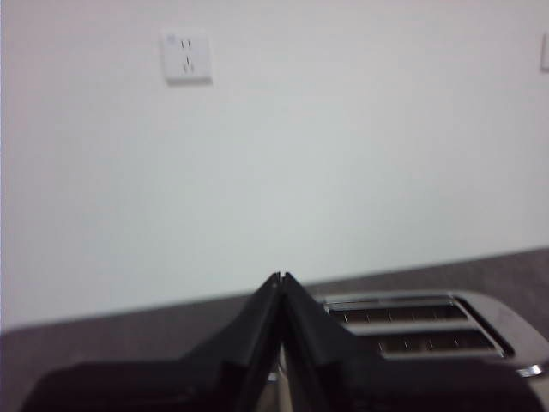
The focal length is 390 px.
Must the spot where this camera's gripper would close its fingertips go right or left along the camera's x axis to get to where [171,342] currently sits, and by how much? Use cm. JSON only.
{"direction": "left", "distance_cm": 19.8}

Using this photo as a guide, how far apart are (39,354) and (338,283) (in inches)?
23.61

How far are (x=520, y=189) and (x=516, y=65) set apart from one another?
29.7 centimetres

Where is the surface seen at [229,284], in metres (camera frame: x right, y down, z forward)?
(-0.113, 0.172, 0.857)

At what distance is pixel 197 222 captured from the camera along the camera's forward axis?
81.0 centimetres

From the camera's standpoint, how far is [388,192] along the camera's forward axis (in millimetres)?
897

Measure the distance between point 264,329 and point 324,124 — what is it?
2.530ft

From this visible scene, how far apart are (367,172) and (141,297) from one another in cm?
55.8

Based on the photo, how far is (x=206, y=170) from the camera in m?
0.791

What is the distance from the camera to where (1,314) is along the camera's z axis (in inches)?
29.92

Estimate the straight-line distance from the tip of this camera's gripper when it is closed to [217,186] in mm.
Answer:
697

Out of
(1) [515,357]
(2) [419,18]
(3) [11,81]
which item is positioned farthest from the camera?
(2) [419,18]

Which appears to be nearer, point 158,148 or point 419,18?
point 158,148

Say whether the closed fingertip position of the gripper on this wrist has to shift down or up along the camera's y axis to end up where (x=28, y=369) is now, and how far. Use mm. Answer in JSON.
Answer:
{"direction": "down", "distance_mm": 243}

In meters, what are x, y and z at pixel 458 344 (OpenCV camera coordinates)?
(0.162, 0.126, 0.357)

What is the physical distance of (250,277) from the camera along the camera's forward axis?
0.865 meters

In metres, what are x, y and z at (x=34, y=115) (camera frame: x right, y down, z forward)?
(-0.441, -0.164, 0.701)

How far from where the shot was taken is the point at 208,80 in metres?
0.756

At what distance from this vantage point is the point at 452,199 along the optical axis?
3.079 feet

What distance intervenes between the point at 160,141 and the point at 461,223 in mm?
723

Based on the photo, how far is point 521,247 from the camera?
1.013 metres

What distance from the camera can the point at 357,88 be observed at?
2.723 feet

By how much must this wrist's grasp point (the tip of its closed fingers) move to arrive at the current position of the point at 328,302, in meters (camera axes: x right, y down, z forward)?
(0.053, 0.078, 0.314)

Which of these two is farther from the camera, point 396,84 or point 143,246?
point 396,84

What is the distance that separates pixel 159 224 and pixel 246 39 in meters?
0.404

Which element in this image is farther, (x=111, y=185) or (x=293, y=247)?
(x=293, y=247)

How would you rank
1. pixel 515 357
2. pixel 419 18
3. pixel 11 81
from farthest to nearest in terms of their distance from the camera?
pixel 419 18 → pixel 11 81 → pixel 515 357
